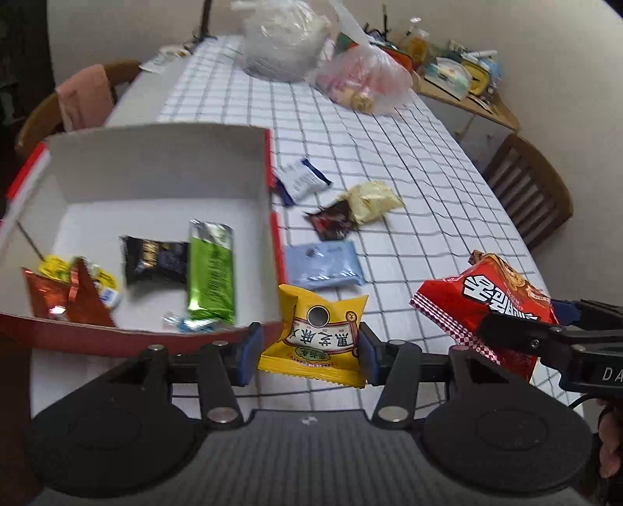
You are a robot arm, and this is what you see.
The vector from the checked tablecloth at x=409, y=164 to the chair at x=529, y=191 has a length of 842 mm.
Between the light blue packet at x=322, y=265 and the chair at x=529, y=191, the one closer to the camera is the light blue packet.
From the green packet at x=212, y=268 to the pale yellow bag at x=371, y=200 it is 211 mm.
